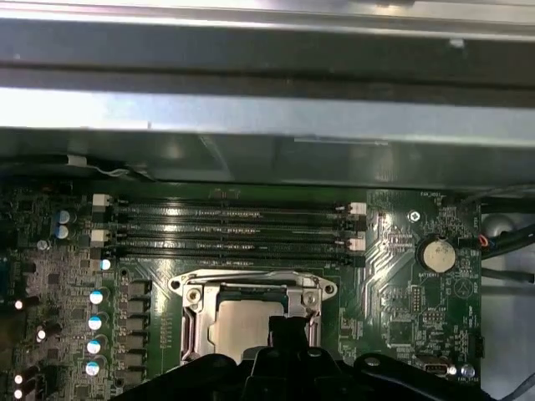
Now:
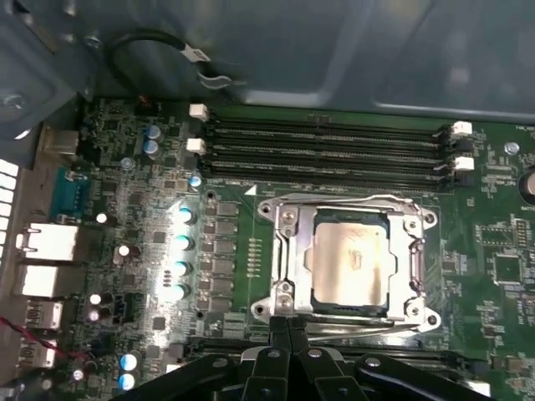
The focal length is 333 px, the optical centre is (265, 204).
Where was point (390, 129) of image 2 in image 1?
[295, 203]
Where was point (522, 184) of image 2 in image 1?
[420, 252]
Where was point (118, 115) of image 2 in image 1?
[31, 196]
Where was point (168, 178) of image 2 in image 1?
[83, 257]
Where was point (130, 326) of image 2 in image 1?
[57, 395]
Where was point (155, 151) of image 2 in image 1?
[65, 236]
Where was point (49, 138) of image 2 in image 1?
out of view
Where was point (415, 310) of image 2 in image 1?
hidden
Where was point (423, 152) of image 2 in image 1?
[326, 225]
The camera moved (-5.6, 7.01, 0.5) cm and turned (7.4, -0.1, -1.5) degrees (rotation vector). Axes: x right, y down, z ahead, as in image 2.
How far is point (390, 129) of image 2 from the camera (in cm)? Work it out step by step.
In image 1: (295, 203)
Lens distortion: small
Corrected for the turn = (295, 203) rotated by (-7.4, 0.1, 1.5) degrees = (295, 247)
Parallax in y = 247 - 129 = 118 px
Pixels from centre = 247 - 204 = 43 px
Depth = (focal length · move down - pixels from centre · move ahead) / parallax = (333 · 7.01 - 43 · 0.5) / 118 = (2334.33 - 21.5) / 118 = 2312.83 / 118 = 19.6 cm
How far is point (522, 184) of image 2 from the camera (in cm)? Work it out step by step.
In image 1: (420, 252)
Lens distortion: small
Corrected for the turn = (420, 252) rotated by (-7.4, 0.1, 1.5) degrees = (423, 301)
Parallax in y = 301 - 184 = 117 px
Pixels from centre = 301 - 204 = 97 px
Depth = (focal length · move down - pixels from centre · move ahead) / parallax = (333 · 7.01 - 97 · 0.5) / 117 = (2334.33 - 48.5) / 117 = 2285.83 / 117 = 19.5 cm
